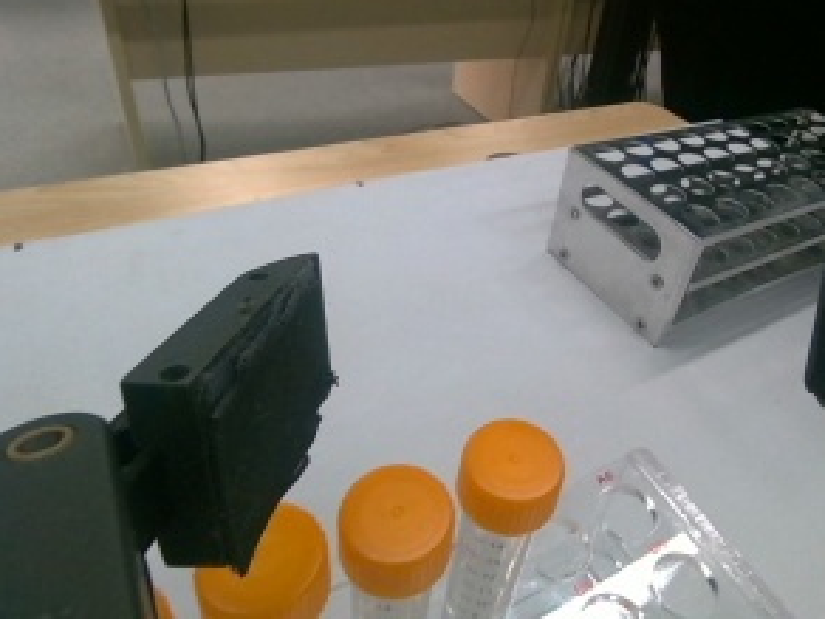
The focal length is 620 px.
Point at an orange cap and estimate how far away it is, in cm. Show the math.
Pixel: (394, 510)
Endpoints: (340, 531), (453, 531)
Size in pixels = 453 - 340 = 113 px
Real size ≈ 1.9 cm
Depth = focal length * real size / size in pixels = 620 * 1.9 / 113 = 10.4 cm
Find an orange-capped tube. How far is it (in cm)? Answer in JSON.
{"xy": [512, 459], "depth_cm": 12.1}
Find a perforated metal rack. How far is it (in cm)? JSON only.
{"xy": [707, 207], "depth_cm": 32.0}
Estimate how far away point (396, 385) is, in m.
0.291
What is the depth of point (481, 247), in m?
0.394
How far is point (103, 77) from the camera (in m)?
2.143
